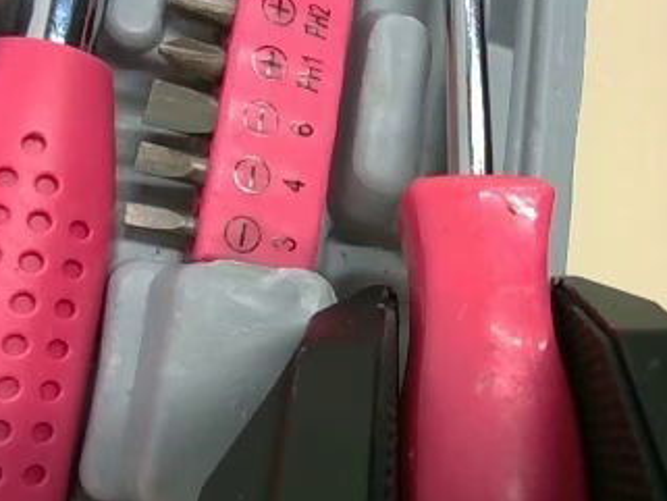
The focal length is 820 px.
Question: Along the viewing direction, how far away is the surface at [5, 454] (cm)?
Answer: 9.3

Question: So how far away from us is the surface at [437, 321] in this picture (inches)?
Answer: 3.4

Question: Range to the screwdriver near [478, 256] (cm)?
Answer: 8.8

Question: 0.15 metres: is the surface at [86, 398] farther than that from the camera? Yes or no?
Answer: no

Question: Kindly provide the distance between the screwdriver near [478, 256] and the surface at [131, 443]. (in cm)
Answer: 4.5

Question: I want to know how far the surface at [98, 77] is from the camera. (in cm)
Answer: 10.2

